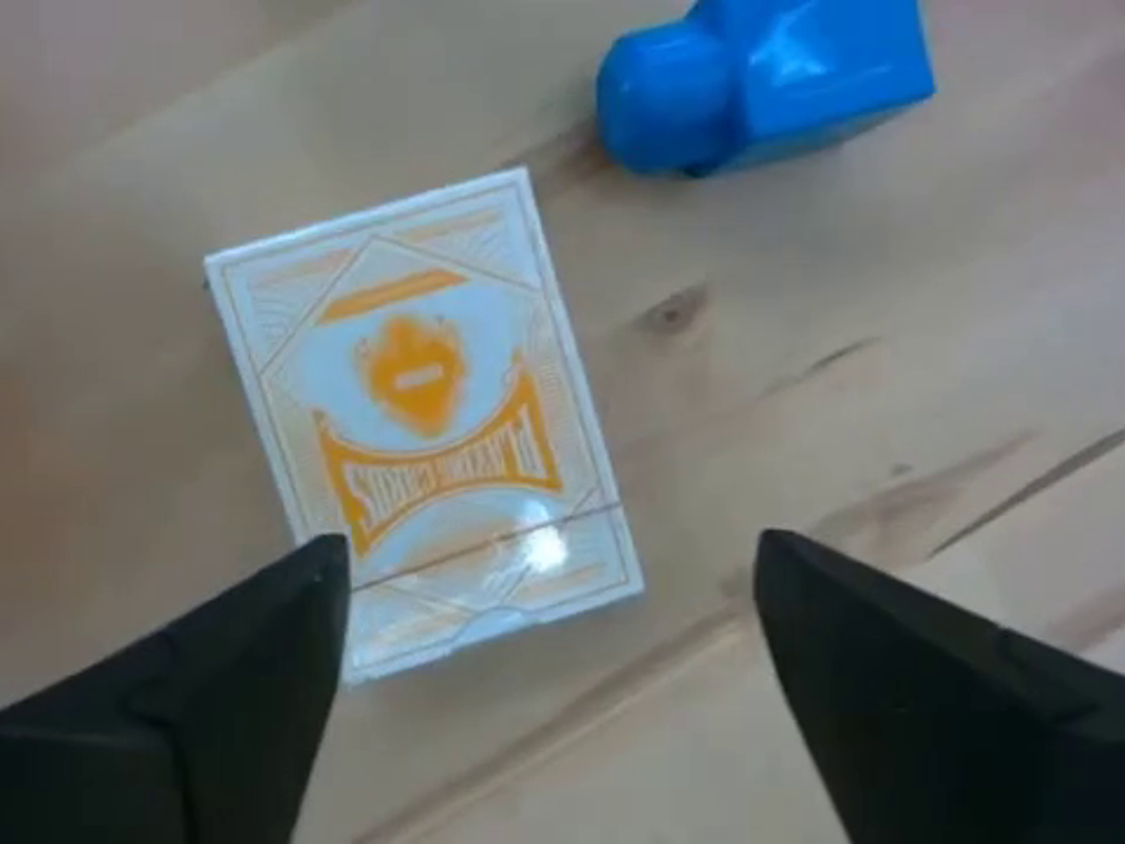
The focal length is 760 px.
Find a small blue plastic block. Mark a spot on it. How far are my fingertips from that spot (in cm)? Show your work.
Where the fingertips would meet: at (559, 562), depth ≈ 11.0 cm
Small blue plastic block: at (751, 83), depth ≈ 14.0 cm
Forward = object depth − fingertip depth = 14.0 − 11.0 = 3.0 cm
Right of the fingertips ≈ 3.9 cm
Down from the fingertips ≈ -8.3 cm
Distance = √(forward² + right² + down²) = √(3.0² + 3.9² + (-8.3)²) = 9.6 cm
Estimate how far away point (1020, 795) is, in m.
0.061
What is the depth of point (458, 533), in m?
0.154
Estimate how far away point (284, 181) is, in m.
0.163
